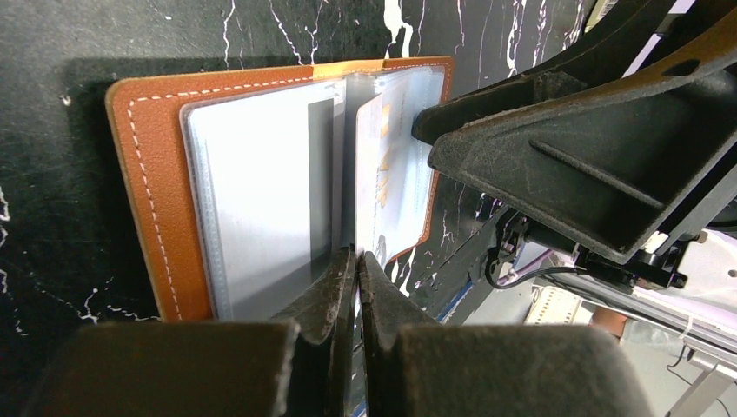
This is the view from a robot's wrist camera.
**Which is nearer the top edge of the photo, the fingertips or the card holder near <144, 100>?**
The card holder near <144, 100> is nearer the top of the photo than the fingertips.

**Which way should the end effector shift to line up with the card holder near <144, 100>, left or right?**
Left, I think.

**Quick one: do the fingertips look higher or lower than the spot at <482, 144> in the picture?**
In the picture, the fingertips appear lower than the spot at <482, 144>.

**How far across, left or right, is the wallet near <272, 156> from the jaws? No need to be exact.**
2 centimetres left, roughly.

